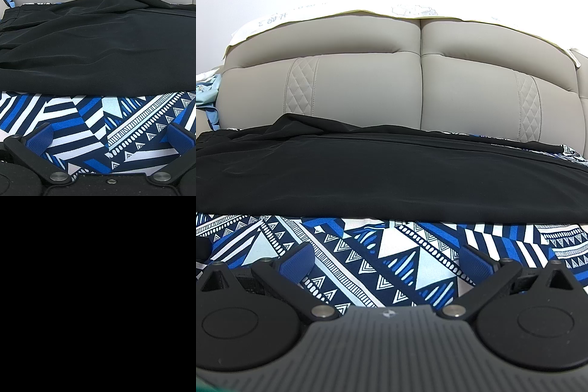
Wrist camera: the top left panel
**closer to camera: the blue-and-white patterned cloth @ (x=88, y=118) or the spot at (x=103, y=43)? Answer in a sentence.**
Of the two, the blue-and-white patterned cloth @ (x=88, y=118) and the spot at (x=103, y=43), the one nearest the camera is the blue-and-white patterned cloth @ (x=88, y=118).

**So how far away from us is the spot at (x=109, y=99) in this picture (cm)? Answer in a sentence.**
The camera sees the spot at (x=109, y=99) at a depth of 17 cm.

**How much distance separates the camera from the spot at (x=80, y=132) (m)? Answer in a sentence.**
The spot at (x=80, y=132) sits 0.15 m from the camera.

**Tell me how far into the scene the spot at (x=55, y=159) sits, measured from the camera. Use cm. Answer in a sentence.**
The camera is separated from the spot at (x=55, y=159) by 13 cm.

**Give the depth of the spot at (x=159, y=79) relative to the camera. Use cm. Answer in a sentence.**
The depth of the spot at (x=159, y=79) is 17 cm.

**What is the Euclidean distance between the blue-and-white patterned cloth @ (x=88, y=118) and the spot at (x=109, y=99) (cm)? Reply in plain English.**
Straight-line distance, the blue-and-white patterned cloth @ (x=88, y=118) to the spot at (x=109, y=99): 3 cm.

